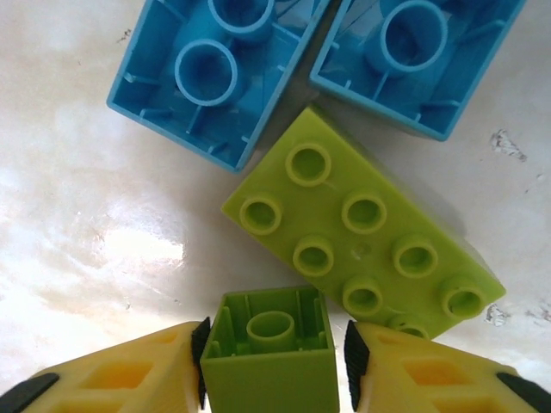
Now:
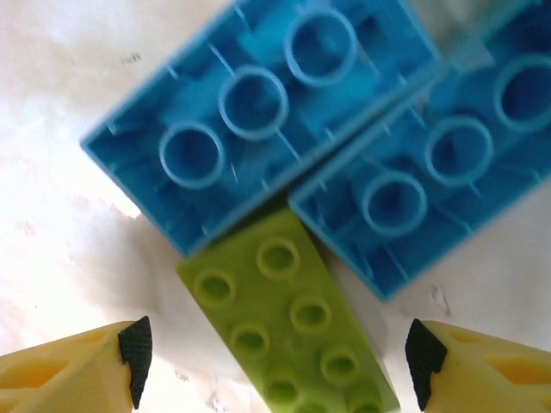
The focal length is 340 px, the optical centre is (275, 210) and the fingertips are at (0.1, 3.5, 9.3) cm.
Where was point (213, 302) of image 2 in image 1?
[264, 229]
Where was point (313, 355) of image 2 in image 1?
[384, 256]
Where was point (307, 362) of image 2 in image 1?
[380, 262]
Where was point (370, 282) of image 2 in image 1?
[421, 125]
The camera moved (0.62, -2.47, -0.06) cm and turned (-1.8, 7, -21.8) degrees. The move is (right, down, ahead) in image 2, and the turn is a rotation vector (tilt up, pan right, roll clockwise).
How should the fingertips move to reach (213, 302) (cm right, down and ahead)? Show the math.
Match in image 1: (264, 229)
Lens distortion: small
Corrected for the turn = (264, 229) rotated by (1.8, -7, 21.8) degrees = (219, 205)
Disparity in y = 205 - 302 = -97 px
Pixels from centre = 205 - 210 = -5 px
Depth = (focal length · move down - pixels from centre · move ahead) / disparity = (340 · (-2.47) - (-5) · (-0.06)) / (-97) = (-839.8 - 0.3) / (-97) = -840.1 / (-97) = 8.7 cm
Right of the camera = (x - centre x) · depth / focal length = (213 - 275) · 8.7 / 340 = -1.6 cm
Down from the camera = (y - centre y) · depth / focal length = (302 - 210) · 8.7 / 340 = 2.4 cm
From the fingertips = (right, down, depth) - fingertips = (-1.6, 2.4, 8.7) - (0.1, 3.5, 9.3) = (-1.7, -1.1, -0.6) cm
Between the fingers? maybe
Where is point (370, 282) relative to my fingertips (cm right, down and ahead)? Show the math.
Match in image 1: (421, 125)
Lens distortion: small
Corrected for the turn = (421, 125) rotated by (1.8, -7, 21.8) degrees = (397, 169)
Disparity in y = 169 - 282 = -113 px
Pixels from centre = 169 - 210 = -41 px
Depth = (focal length · move down - pixels from centre · move ahead) / disparity = (340 · (-2.47) - (-41) · (-0.06)) / (-113) = (-839.8 - 2.46) / (-113) = -842.26 / (-113) = 7.5 cm
Right of the camera = (x - centre x) · depth / focal length = (370 - 275) · 7.5 / 340 = 2.1 cm
Down from the camera = (y - centre y) · depth / focal length = (282 - 210) · 7.5 / 340 = 1.6 cm
From the fingertips = (right, down, depth) - fingertips = (2.1, 1.6, 7.5) - (0.1, 3.5, 9.3) = (2.0, -1.9, -1.8) cm
Between the fingers? no
